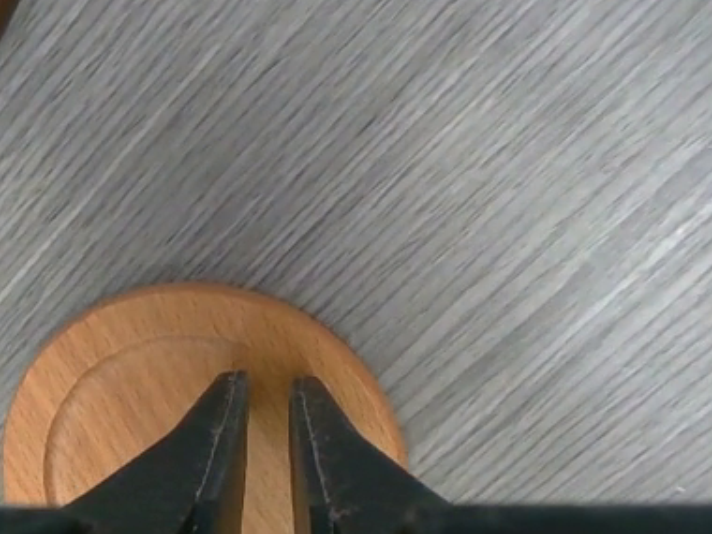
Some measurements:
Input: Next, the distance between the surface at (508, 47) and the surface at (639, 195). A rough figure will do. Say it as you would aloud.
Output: Thirty-eight millimetres.
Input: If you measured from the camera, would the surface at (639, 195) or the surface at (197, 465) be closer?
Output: The surface at (197, 465).
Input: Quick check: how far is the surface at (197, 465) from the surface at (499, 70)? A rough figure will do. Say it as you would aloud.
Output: Ninety-four millimetres.
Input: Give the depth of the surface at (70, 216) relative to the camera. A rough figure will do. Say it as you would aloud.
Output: One hundred fifty-two millimetres.
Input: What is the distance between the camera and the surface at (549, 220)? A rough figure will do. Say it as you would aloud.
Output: One hundred forty-eight millimetres.
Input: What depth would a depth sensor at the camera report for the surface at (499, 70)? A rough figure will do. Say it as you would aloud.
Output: One hundred forty-four millimetres.
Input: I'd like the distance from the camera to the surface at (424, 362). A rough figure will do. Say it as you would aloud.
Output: One hundred fifty-four millimetres.
